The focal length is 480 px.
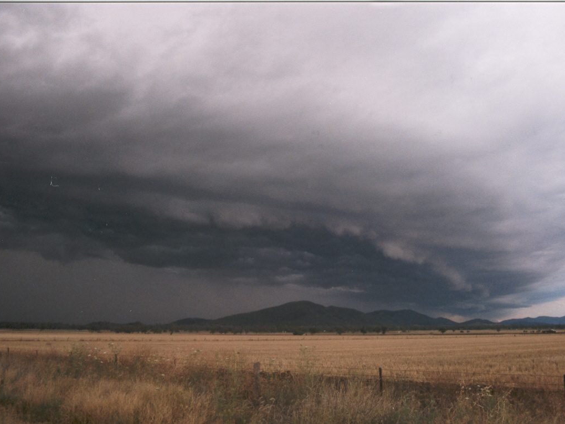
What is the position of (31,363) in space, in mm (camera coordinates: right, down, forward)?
(-9964, 6048, 19239)

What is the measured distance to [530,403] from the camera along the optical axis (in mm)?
19610

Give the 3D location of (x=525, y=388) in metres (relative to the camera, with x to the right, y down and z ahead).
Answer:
(11.67, 8.49, 23.10)

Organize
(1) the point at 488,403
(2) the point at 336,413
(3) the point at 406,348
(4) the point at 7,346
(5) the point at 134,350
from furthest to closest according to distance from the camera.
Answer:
1. (3) the point at 406,348
2. (4) the point at 7,346
3. (5) the point at 134,350
4. (1) the point at 488,403
5. (2) the point at 336,413

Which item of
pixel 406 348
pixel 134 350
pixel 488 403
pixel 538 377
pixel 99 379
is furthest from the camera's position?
pixel 406 348

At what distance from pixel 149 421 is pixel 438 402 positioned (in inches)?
535

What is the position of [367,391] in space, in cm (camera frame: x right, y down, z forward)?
(236, 499, 1339)

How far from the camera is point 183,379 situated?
49.0 feet

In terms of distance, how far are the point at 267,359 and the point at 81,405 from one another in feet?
96.3

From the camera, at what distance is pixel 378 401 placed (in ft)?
36.6

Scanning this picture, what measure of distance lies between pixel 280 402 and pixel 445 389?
1394 cm

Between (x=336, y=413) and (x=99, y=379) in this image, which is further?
(x=99, y=379)

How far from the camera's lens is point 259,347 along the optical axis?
7044 centimetres

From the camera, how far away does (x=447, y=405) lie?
677 inches

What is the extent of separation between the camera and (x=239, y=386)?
14267 mm

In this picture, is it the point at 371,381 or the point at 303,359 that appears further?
the point at 371,381

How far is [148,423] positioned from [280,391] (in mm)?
5272

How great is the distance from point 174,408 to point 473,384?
61.1ft

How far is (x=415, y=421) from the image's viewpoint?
401 inches

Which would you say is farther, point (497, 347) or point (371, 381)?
point (497, 347)

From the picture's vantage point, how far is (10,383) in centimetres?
1379

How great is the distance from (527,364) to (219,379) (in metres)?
30.0

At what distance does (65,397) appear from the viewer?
1171cm
